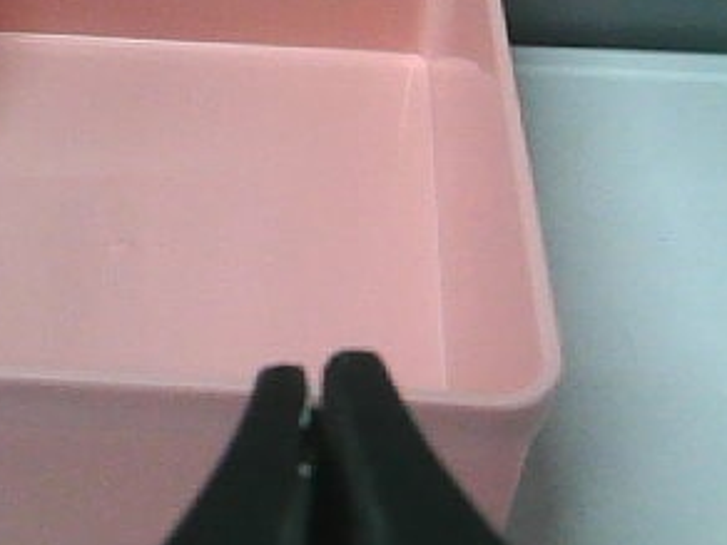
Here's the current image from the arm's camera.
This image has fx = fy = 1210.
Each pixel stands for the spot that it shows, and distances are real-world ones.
Q1. Find the distance between the spot at <98, 484> and the spot at <257, 36>.
A1. roughly 30.3 cm

Q2. How big is the depth gap between the spot at <623, 270> and the spot at <98, 484>?
A2. roughly 16.6 cm

Q3. If you measured from the camera, would the spot at <75, 252> or the spot at <718, 145> be closer?
A3. the spot at <75, 252>

Q4. Identify the one closer to the camera: the spot at <451, 217> or the spot at <170, 381>.
A4. the spot at <170, 381>

Q5. What's the depth to the spot at <257, 36>?
A5. roughly 52.2 cm

Q6. I need the actual distance from the spot at <623, 270> to the spot at <170, 381>, not the on-screen one.
A6. roughly 22.4 cm

Q7. Find the real distance, not the image one, between the spot at <75, 252> and the spot at <718, 145>.
A7. roughly 25.4 cm

